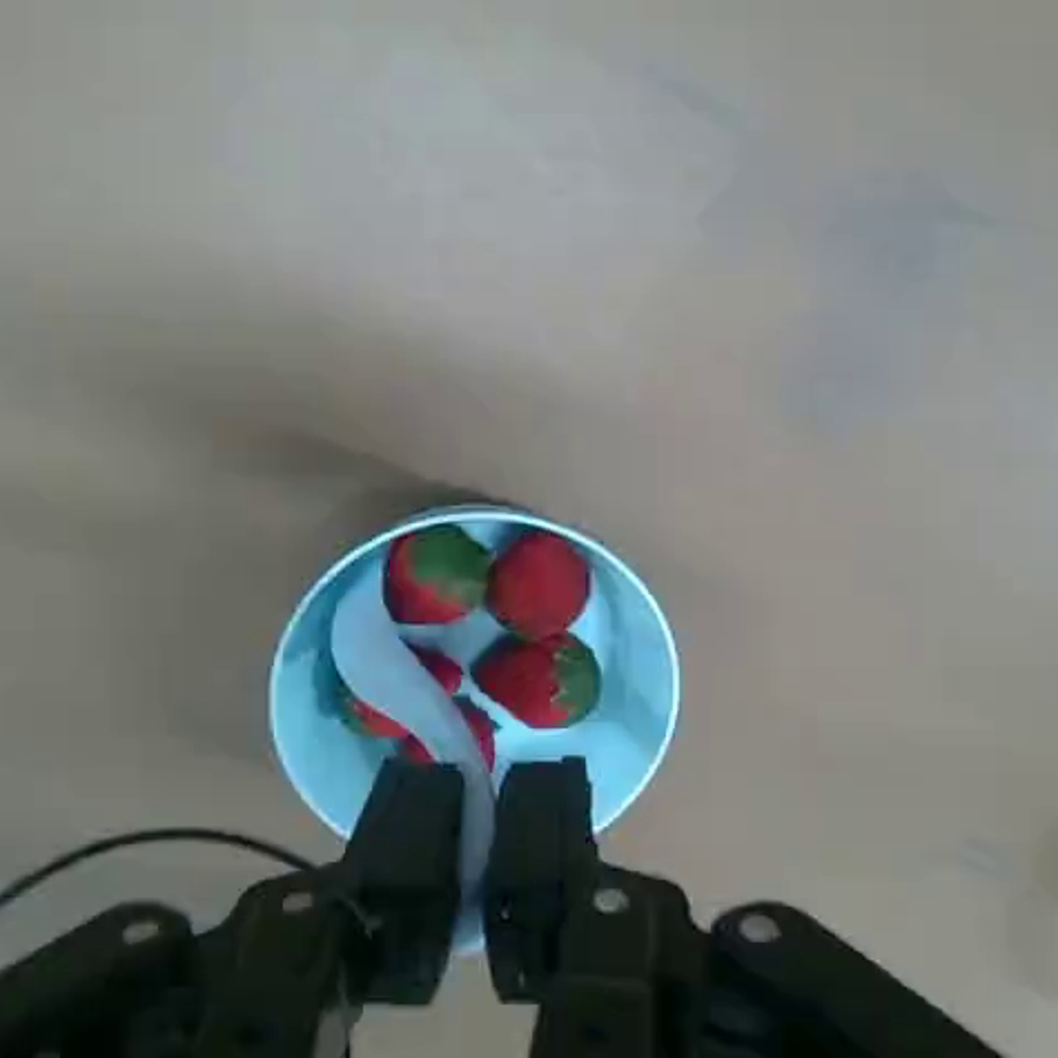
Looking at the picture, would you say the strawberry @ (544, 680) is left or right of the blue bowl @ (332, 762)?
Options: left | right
right
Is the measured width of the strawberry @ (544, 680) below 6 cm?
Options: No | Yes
Yes
